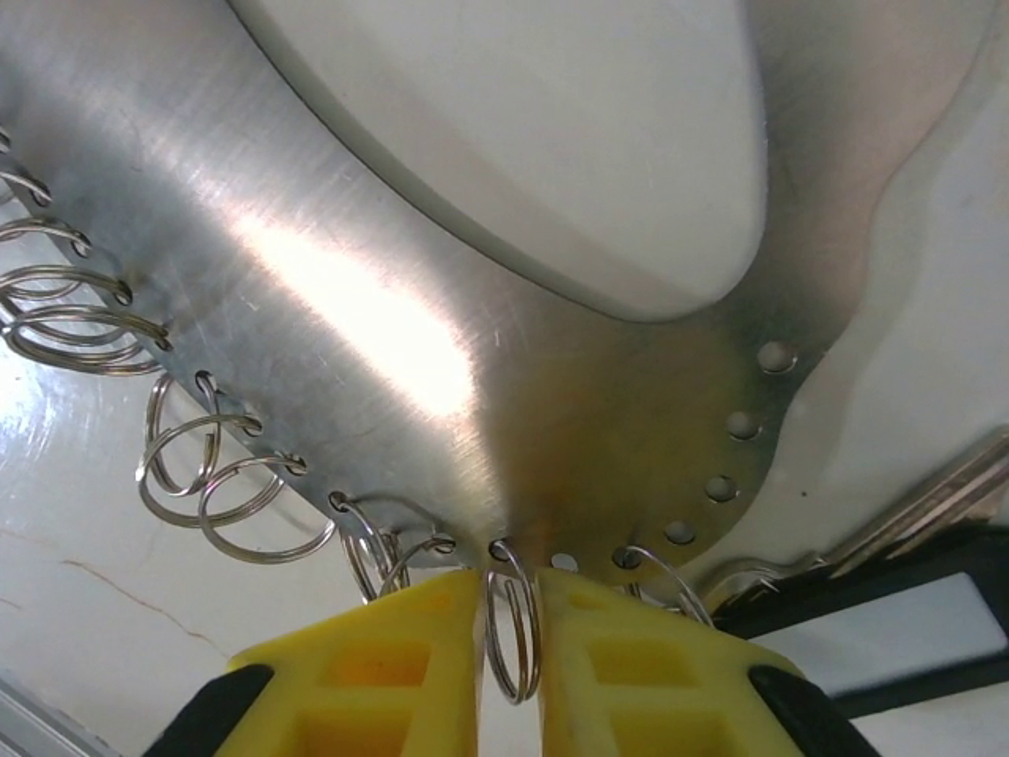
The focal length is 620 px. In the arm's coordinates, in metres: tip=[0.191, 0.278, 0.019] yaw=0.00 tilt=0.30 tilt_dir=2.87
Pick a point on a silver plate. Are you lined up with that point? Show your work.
Silver plate: at (432, 382)
Where the gripper would land: (518, 580)
Gap right in the picture ≈ -0.013 m
Gap up in the picture ≈ 0.032 m
Picture right, in the arm's axes = (cos(yaw), sin(yaw)) = (cos(0.00), sin(0.00)) = (1.000, 0.000)
Picture up, in the arm's axes = (-sin(yaw), cos(yaw)) = (0.000, 1.000)
Move = gap right × picture right + gap up × picture up = -0.013 × (1.000, 0.000) + 0.032 × (0.000, 1.000) = (-0.013, 0.032) m
Target = tip + move = (0.191, 0.278) + (-0.013, 0.032) = (0.178, 0.310) m
Length of the move = √((-0.013)² + 0.032²) = 0.035 m
Lined up (within 0.02 m)? 0.035 ≥ 0.02, so no
